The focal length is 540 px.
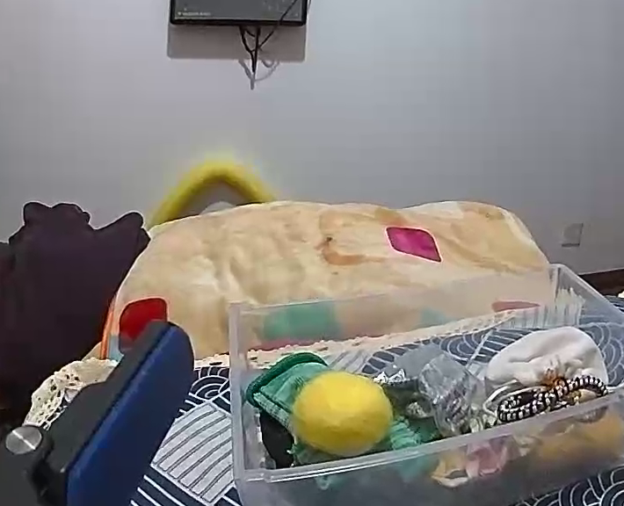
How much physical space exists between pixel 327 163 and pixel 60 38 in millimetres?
924

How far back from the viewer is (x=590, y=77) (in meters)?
1.661

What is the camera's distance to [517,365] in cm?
30.5

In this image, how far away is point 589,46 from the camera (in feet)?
5.319

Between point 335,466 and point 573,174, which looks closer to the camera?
point 335,466

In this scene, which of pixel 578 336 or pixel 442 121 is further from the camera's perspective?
pixel 442 121

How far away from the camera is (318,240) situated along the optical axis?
863 millimetres

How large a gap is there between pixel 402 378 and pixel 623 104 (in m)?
1.910

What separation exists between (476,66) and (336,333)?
4.816ft

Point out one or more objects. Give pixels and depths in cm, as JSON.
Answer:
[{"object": "dark purple garment", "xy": [48, 291], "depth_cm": 71.8}, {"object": "white drawstring pouch", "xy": [549, 357], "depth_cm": 30.2}, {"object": "folded beige blanket", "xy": [330, 256], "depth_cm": 82.5}, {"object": "yellow felt ball", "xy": [343, 414], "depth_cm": 24.7}]

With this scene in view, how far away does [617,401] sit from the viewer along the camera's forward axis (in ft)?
0.805

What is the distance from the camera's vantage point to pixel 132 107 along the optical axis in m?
1.514

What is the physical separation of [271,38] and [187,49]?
251mm

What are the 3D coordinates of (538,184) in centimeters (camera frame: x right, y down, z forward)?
(79.8, -23.2, 178.3)

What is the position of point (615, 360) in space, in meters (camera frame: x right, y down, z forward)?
(0.206, 0.082, 0.330)

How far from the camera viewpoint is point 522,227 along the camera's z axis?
971 millimetres

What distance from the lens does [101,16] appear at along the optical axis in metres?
1.403

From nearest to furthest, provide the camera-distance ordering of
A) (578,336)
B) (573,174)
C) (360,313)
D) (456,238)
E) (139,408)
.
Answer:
1. (139,408)
2. (578,336)
3. (360,313)
4. (456,238)
5. (573,174)
